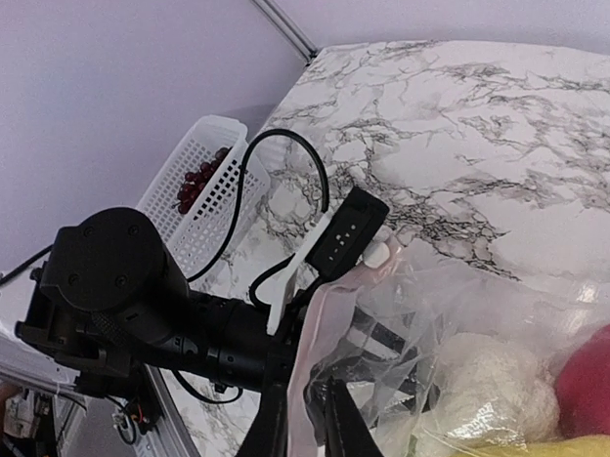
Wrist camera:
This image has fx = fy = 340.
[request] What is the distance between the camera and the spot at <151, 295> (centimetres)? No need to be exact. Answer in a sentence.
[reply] From where the picture was taken, the spot at <151, 295> is about 14 cm away.
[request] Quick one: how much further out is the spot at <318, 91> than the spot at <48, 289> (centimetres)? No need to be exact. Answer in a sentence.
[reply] The extra depth of the spot at <318, 91> over the spot at <48, 289> is 45 cm.
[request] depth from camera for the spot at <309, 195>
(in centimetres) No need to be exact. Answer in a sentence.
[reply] The camera sees the spot at <309, 195> at a depth of 47 cm.
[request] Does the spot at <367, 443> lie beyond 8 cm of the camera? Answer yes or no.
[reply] No.
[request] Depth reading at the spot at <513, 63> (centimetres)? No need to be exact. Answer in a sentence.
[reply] The spot at <513, 63> has a depth from the camera of 34 cm.
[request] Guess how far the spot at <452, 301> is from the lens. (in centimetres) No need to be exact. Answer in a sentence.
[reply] The spot at <452, 301> has a depth from the camera of 27 cm.
